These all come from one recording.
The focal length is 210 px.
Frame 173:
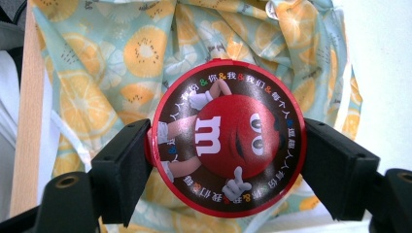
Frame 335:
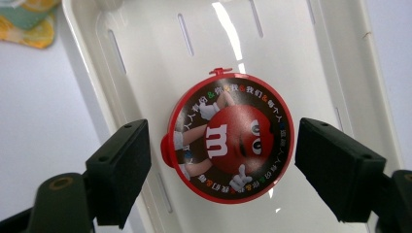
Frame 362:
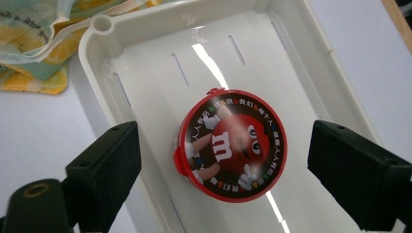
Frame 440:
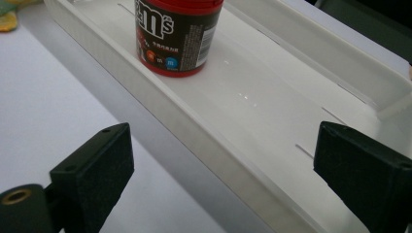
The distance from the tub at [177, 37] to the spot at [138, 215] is 5in.
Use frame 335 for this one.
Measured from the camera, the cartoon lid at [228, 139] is 4in away.
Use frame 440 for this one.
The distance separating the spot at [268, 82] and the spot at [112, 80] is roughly 6in.
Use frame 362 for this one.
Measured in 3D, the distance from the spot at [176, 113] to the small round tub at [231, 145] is 3in.
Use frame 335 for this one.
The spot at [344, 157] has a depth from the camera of 3in.
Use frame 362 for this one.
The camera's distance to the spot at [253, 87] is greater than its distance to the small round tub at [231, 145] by 4in.
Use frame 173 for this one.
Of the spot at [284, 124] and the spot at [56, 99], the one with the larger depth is the spot at [56, 99].
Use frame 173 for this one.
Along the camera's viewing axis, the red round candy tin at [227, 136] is 3in out.
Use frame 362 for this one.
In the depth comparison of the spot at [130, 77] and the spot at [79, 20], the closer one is the spot at [79, 20].
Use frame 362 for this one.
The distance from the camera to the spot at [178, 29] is 8in.
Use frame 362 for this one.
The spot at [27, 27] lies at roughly 6in from the camera.
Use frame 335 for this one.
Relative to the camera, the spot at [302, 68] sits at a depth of 8in.
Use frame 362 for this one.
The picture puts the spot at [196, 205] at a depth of 7in.
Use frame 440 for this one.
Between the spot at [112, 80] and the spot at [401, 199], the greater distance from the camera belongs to the spot at [112, 80].
